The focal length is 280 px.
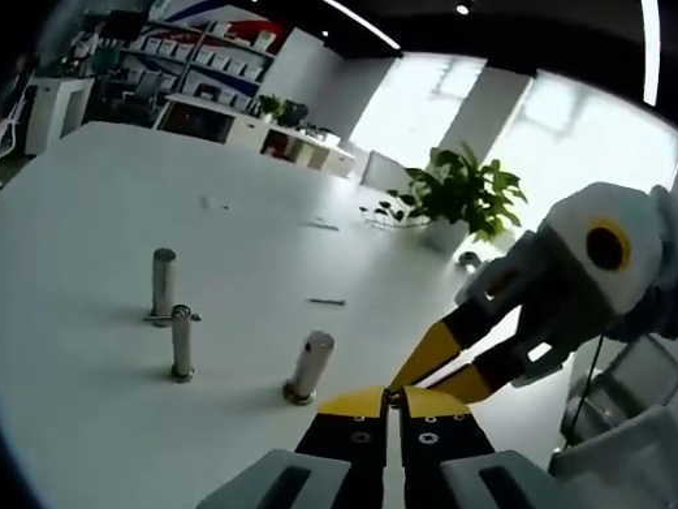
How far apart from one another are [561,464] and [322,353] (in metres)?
0.323

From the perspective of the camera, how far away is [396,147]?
355.3cm

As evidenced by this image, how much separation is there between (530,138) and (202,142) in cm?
279.3

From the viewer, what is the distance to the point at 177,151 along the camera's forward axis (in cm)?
62.5

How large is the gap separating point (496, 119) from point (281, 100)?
96.42 inches

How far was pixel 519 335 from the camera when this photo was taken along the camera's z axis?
0.122 metres

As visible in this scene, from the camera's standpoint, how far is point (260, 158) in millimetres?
943

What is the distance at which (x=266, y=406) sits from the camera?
7.21 inches

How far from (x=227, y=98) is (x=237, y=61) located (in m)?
0.684

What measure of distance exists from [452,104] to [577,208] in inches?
142.50

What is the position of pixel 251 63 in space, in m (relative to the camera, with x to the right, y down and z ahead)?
(-1.725, -3.385, 3.916)

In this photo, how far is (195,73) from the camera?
136.30 inches

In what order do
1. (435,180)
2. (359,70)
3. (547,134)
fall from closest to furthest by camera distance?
(435,180) → (547,134) → (359,70)

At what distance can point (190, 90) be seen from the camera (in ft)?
11.718

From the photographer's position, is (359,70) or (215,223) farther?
(359,70)

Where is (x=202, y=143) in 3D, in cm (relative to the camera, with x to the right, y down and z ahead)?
(-48.1, -37.3, 81.0)

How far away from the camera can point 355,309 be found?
1.178ft

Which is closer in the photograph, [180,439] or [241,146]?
[180,439]

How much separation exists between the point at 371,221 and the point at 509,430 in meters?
0.648

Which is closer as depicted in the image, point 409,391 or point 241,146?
point 409,391

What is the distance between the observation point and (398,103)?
11.881ft

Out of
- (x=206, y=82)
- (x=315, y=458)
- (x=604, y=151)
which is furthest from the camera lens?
(x=206, y=82)

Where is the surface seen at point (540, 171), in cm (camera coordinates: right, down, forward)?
(187.3, -83.6, 203.0)
